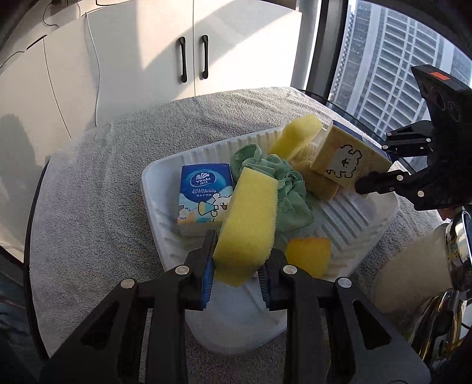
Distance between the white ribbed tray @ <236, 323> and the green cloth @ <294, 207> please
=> 0.109 m
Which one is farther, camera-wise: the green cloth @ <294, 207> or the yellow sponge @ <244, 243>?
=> The green cloth
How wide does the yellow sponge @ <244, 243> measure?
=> 0.027 m
